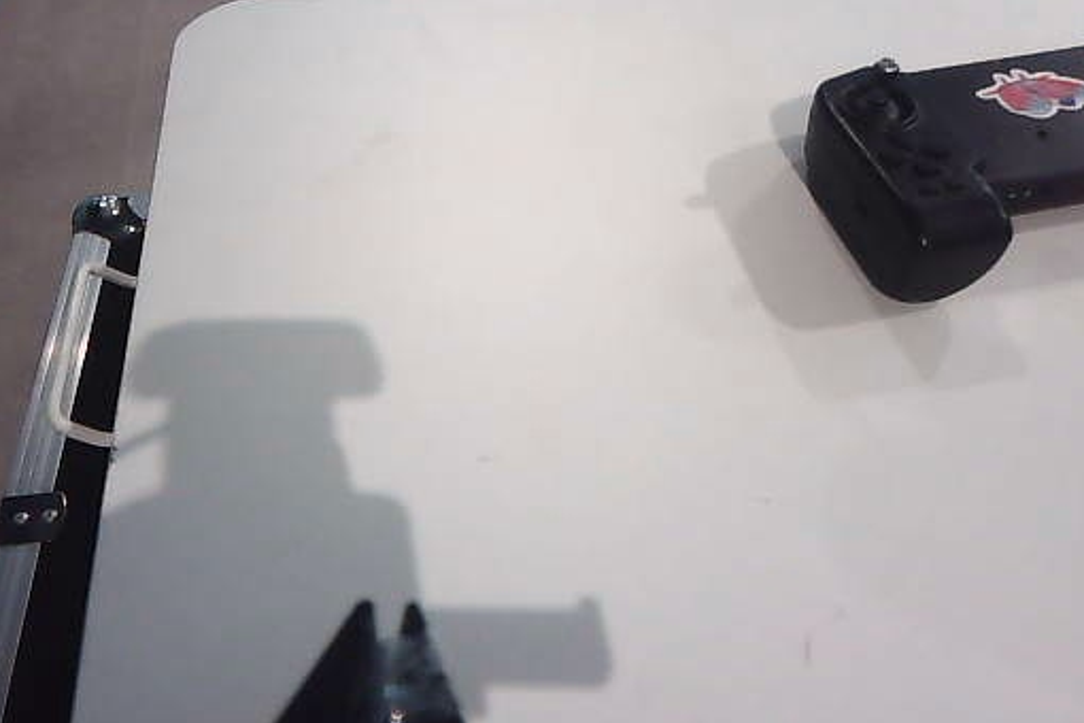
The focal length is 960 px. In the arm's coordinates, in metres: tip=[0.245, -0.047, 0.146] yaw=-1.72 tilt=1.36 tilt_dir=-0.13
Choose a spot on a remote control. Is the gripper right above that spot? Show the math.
Remote control: at (959, 162)
Going straight down, the gripper lands: below the picture
Offset right in the picture ≈ 0.177 m
Offset up in the picture ≈ 0.257 m
Picture right, in the arm's axes = (cos(yaw), sin(yaw)) = (cos(-1.72), sin(-1.72)) = (-0.149, -0.989)
Picture up, in the arm's axes = (-sin(yaw), cos(yaw)) = (0.989, -0.149)
Move = offset right × picture right + offset up × picture up = 0.177 × (-0.149, -0.989) + 0.257 × (0.989, -0.149) = (0.228, -0.213) m
Goal = tip + move = (0.245, -0.047) + (0.228, -0.213) = (0.473, -0.260) m
Length of the move = √(0.228² + (-0.213)²) = 0.312 m
Lined up (within 0.02 m)? 0.312 ≥ 0.02, so no
